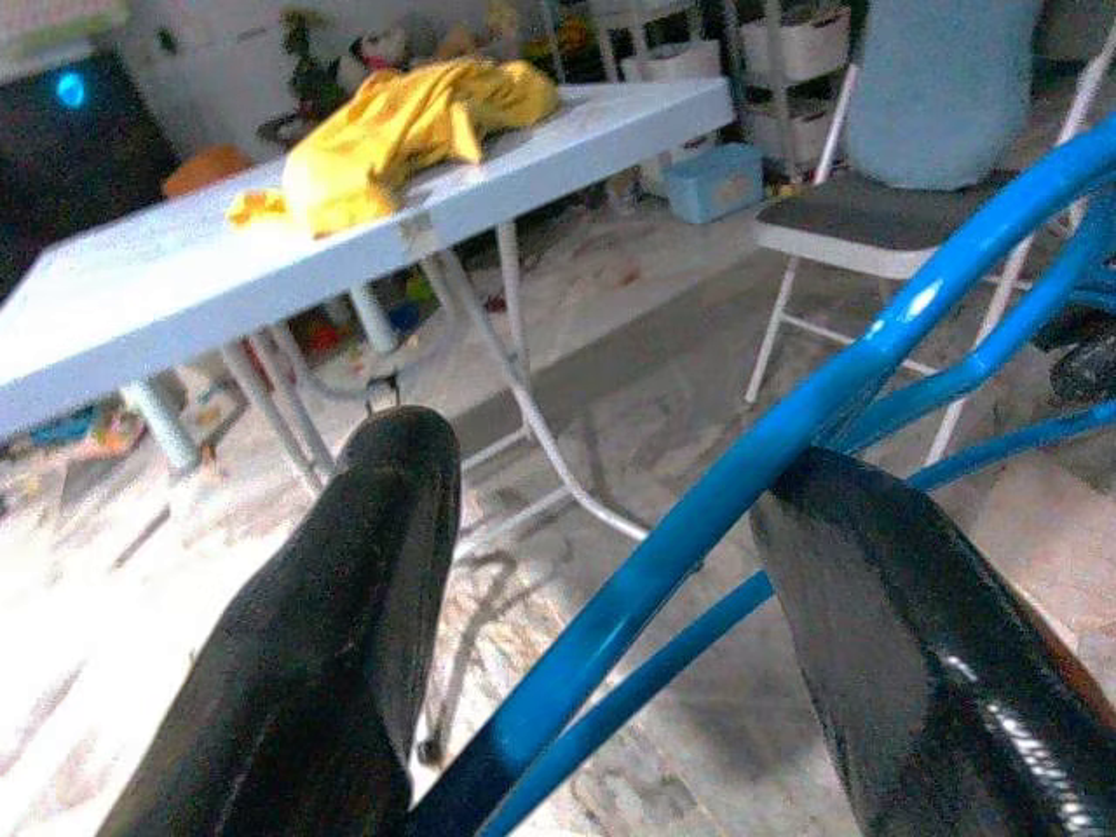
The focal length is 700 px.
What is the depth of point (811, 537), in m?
0.082
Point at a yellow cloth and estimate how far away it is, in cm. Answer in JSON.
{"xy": [412, 121], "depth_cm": 70.4}
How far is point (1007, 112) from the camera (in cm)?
102.8
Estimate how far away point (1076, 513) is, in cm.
106.4
